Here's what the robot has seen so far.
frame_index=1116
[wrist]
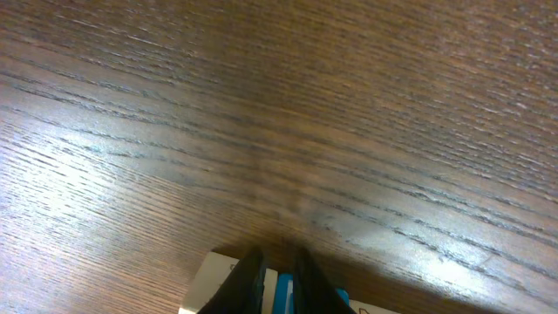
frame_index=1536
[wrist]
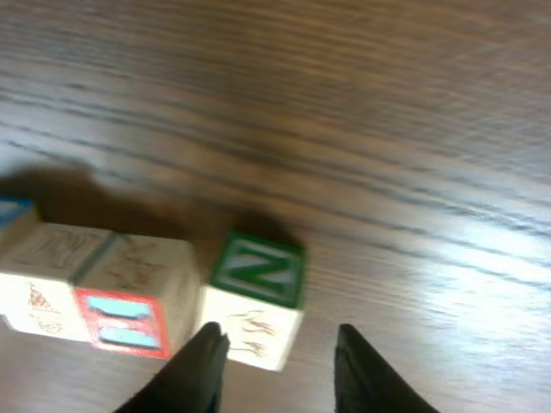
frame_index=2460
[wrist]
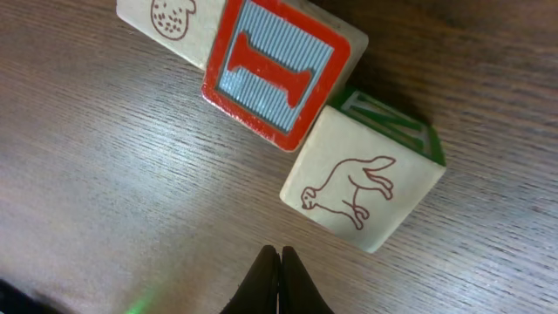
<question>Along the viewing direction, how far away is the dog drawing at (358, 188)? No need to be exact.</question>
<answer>69mm</answer>
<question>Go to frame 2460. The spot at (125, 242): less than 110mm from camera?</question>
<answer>no</answer>
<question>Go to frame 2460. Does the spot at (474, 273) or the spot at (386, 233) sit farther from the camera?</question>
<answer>the spot at (474, 273)</answer>
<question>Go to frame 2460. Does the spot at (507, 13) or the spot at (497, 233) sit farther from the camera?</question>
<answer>the spot at (497, 233)</answer>
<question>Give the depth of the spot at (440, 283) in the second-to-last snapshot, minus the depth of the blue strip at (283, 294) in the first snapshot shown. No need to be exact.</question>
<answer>24mm</answer>
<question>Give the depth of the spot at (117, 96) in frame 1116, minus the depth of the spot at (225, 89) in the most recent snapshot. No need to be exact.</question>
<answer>32mm</answer>
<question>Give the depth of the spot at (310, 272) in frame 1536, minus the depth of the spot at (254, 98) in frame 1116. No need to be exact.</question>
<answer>41mm</answer>
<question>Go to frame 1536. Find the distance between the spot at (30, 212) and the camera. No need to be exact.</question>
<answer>138mm</answer>
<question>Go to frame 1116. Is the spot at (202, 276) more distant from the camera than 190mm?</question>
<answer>no</answer>
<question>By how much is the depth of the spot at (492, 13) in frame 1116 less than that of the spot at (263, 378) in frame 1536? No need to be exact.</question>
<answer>94mm</answer>
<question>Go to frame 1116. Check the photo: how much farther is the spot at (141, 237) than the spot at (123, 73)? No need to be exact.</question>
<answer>23mm</answer>
